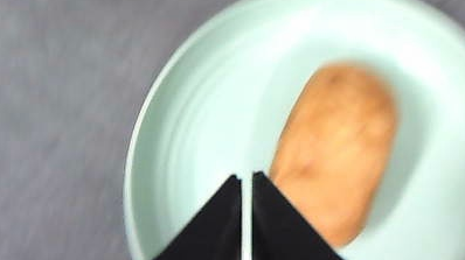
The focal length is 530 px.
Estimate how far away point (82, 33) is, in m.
0.351
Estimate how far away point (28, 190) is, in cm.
32.1
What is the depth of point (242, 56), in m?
0.311
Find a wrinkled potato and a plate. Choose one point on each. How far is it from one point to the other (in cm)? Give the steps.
Wrinkled potato: at (340, 130), depth ≈ 24.0 cm
Plate: at (443, 240), depth ≈ 26.3 cm
Offset in the image plane ≈ 8.0 cm
Depth offset = 26.3 − 24.0 = 2.3 cm
Straight-line distance = √(offset in the image plane² + depth offset²) = √(8.0² + 2.3²) = 8.3 cm
